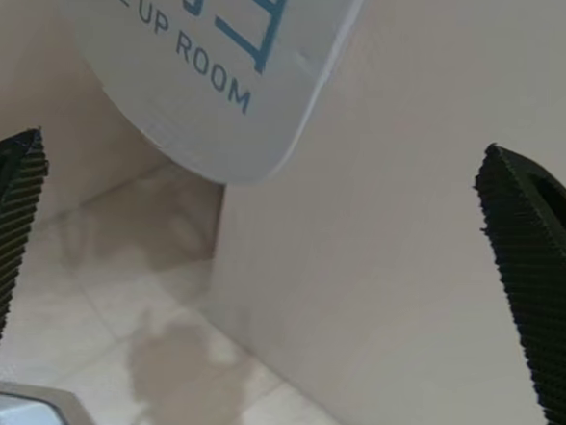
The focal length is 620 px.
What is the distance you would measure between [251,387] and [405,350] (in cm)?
29.5

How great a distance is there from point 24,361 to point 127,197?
1.119ft

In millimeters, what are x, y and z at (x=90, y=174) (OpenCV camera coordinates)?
(-336, -65, 1048)

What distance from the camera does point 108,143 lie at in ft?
3.353

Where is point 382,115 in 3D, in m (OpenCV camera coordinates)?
(0.081, -0.081, 0.529)

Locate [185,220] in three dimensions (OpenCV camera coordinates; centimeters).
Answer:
(-17.6, 1.4, 109.6)

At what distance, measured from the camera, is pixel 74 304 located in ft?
3.217

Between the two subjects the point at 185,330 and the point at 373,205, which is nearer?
the point at 373,205

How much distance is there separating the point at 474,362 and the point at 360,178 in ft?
0.756

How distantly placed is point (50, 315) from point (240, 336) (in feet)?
1.006

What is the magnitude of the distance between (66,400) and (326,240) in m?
0.466

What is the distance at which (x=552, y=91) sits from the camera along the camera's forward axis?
1.387 feet

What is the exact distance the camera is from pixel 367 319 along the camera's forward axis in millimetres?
735

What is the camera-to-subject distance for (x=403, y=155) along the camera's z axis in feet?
1.787

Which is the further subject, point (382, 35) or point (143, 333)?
point (143, 333)

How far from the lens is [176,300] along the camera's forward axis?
1003mm

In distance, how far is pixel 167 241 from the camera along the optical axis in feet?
3.497

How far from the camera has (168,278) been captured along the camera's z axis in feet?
3.364

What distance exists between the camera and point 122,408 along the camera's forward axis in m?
0.893

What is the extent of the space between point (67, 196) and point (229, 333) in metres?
0.370

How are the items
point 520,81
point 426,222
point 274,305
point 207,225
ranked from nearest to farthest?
point 520,81
point 426,222
point 274,305
point 207,225

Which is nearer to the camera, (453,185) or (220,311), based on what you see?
(453,185)

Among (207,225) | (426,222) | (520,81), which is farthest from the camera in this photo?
(207,225)
